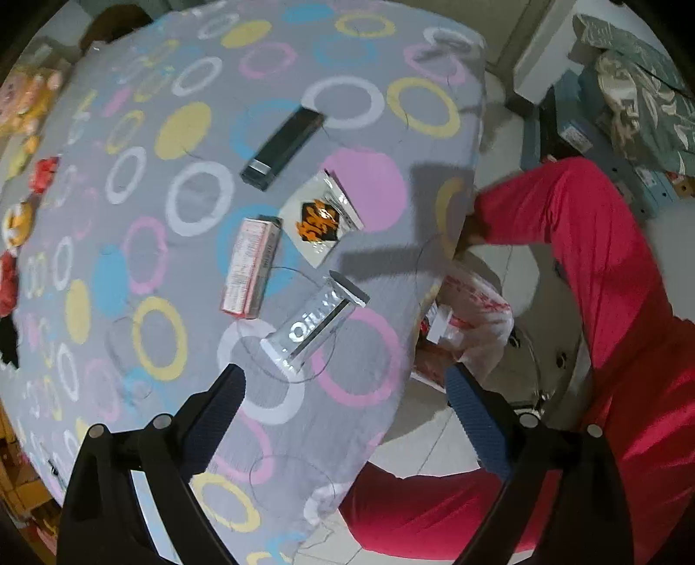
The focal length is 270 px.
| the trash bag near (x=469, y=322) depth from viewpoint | 0.640 m |
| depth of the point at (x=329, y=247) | 0.264 m |
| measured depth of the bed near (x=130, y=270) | 0.286 m |
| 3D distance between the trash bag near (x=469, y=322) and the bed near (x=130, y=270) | 0.729 m |
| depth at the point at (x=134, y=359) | 0.276 m |
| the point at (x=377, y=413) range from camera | 0.268 m |
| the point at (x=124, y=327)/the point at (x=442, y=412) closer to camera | the point at (x=124, y=327) |
